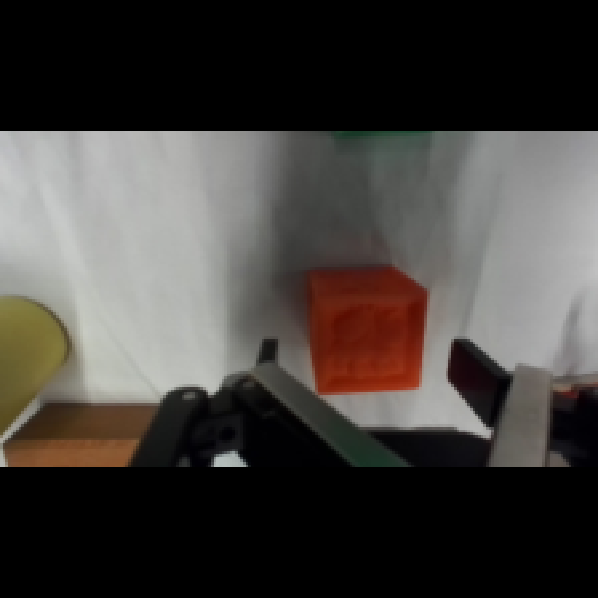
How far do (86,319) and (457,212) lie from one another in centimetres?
23.8

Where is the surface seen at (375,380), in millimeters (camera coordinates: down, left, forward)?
(41, -40, 173)

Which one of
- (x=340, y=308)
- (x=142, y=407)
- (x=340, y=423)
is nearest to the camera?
(x=340, y=423)

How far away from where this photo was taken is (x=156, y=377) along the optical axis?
0.721 feet

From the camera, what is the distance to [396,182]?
0.186 meters

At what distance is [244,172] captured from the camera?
0.180 metres

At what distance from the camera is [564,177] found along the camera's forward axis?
0.188 m

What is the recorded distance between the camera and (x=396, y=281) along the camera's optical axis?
0.577 feet

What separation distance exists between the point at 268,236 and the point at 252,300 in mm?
42

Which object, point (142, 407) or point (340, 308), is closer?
point (340, 308)

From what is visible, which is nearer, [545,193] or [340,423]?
[340,423]

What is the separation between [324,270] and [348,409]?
107mm

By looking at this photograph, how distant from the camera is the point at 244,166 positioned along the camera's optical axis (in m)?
0.179

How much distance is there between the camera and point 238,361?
0.219 meters

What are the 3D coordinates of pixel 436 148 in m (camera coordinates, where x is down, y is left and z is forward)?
(-0.087, -0.076, 0.181)

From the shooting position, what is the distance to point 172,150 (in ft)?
0.572

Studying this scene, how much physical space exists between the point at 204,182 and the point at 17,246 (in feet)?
0.381

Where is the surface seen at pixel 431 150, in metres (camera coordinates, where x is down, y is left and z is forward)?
(-0.086, -0.073, 0.181)

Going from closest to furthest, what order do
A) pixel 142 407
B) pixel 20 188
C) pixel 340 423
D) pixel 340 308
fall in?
pixel 340 423 < pixel 340 308 < pixel 20 188 < pixel 142 407

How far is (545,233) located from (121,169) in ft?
0.828

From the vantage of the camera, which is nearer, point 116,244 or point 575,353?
point 116,244

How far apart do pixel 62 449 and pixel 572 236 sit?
1.112ft

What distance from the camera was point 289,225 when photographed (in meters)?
0.191
